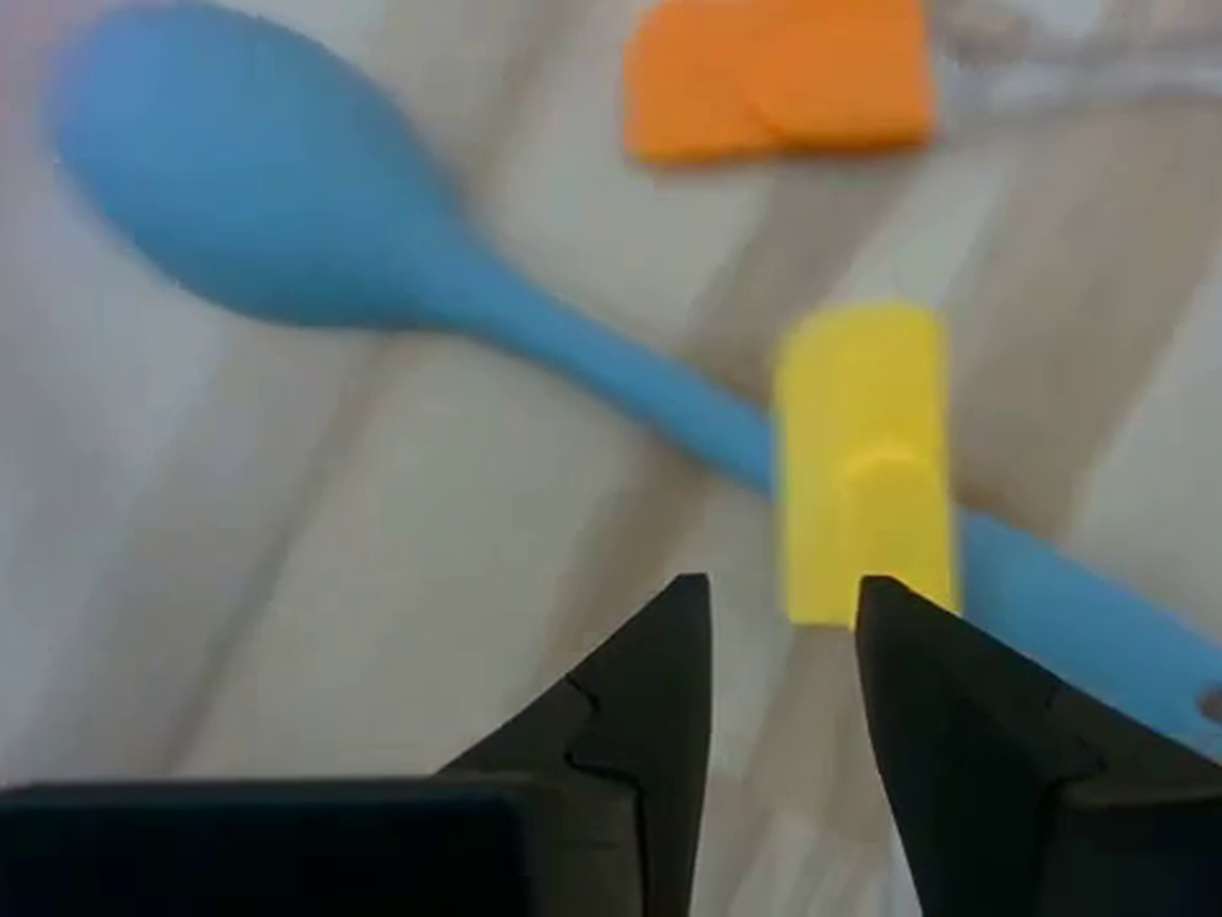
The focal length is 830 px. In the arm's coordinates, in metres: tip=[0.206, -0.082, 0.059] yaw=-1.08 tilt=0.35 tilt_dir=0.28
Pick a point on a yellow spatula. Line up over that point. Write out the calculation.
Yellow spatula: at (866, 505)
Where the gripper would land: (740, 557)
Offset right in the picture: about 0.020 m
Offset up in the picture: about 0.012 m
Picture right, in the arm's axes = (cos(yaw), sin(yaw)) = (cos(-1.08), sin(-1.08)) = (0.471, -0.882)
Picture up, in the arm's axes = (-sin(yaw), cos(yaw)) = (0.882, 0.471)
Move = offset right * picture right + offset up * picture up = 0.020 * (0.471, -0.882) + 0.012 * (0.882, 0.471) = (0.020, -0.012) m
Target = tip + move = (0.206, -0.082) + (0.020, -0.012) = (0.226, -0.094) m
Length of the move = sqrt(0.020^2 + (-0.012)^2) = 0.023 m
Lined up before moving (within 0.02 m)? 0.023 >= 0.02, so no
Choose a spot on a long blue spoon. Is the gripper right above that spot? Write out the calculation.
Long blue spoon: at (243, 156)
Where the gripper would land: (740, 557)
Offset right in the picture: about -0.098 m
Offset up in the picture: about 0.080 m
Picture right, in the arm's axes = (cos(yaw), sin(yaw)) = (cos(-1.08), sin(-1.08)) = (0.471, -0.882)
Picture up, in the arm's axes = (-sin(yaw), cos(yaw)) = (0.882, 0.471)
Move = offset right * picture right + offset up * picture up = -0.098 * (0.471, -0.882) + 0.080 * (0.882, 0.471) = (0.024, 0.124) m
Target = tip + move = (0.206, -0.082) + (0.024, 0.124) = (0.230, 0.042) m
Length of the move = sqrt(0.024^2 + 0.124^2) = 0.126 m
Lined up (within 0.02 m)? 0.126 >= 0.02, so no
